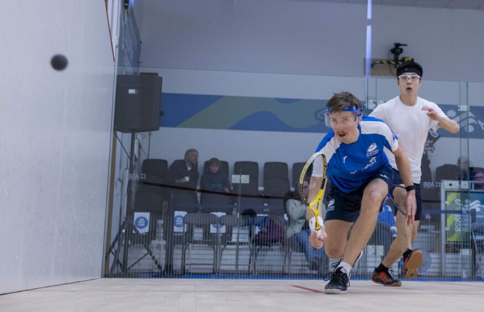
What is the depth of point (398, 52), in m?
7.09
